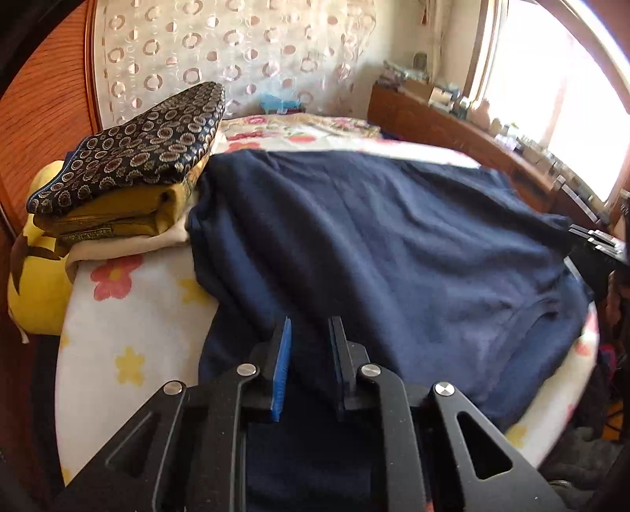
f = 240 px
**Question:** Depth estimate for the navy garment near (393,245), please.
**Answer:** The camera is separated from the navy garment near (393,245) by 7 inches.

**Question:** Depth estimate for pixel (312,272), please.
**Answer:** The camera is separated from pixel (312,272) by 5 inches.

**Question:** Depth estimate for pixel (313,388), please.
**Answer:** The camera is separated from pixel (313,388) by 4 inches.

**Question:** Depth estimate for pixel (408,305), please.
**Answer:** The camera is separated from pixel (408,305) by 6 inches.

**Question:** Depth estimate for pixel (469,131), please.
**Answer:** The camera is separated from pixel (469,131) by 42 inches.

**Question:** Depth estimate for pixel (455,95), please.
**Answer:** The camera is separated from pixel (455,95) by 51 inches.

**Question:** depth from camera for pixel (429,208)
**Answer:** Pixel (429,208) lies at roughly 9 inches from the camera.

